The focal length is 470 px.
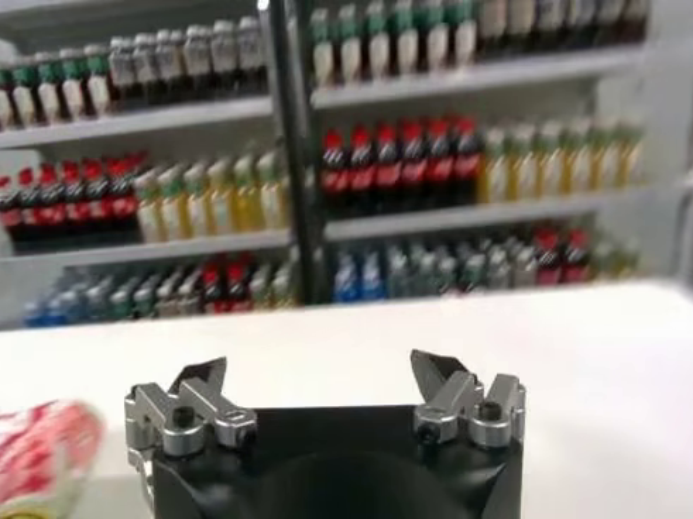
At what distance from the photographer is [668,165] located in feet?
4.099

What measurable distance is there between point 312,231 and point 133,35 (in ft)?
2.980

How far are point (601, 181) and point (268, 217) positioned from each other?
2.972 ft

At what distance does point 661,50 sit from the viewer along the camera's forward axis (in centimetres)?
122.3

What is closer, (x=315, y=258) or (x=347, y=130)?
(x=315, y=258)

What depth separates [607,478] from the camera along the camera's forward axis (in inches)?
12.80

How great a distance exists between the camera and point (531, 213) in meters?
1.295

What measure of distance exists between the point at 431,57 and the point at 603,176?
557 mm

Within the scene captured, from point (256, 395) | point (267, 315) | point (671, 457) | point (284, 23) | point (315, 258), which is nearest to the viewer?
point (671, 457)

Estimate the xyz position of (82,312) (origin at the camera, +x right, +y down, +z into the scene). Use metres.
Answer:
(-0.819, 0.164, 1.383)

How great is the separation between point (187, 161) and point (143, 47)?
0.422 meters

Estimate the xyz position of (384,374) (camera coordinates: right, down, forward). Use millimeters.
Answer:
(36, 113, 462)

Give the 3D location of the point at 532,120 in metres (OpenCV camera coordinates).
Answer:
(0.593, -0.445, 1.549)

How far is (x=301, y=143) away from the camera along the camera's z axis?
1179 mm

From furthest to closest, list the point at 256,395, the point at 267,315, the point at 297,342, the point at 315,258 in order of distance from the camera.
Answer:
the point at 315,258
the point at 267,315
the point at 297,342
the point at 256,395

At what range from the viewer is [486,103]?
1550 mm

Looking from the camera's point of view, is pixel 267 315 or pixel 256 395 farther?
pixel 267 315

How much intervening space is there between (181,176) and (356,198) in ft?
1.699

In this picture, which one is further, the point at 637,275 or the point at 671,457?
the point at 637,275

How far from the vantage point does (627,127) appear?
127.3cm

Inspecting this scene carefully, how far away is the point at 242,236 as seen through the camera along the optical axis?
1308mm

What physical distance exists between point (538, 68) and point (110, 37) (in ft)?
4.239

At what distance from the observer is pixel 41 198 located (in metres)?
1.306
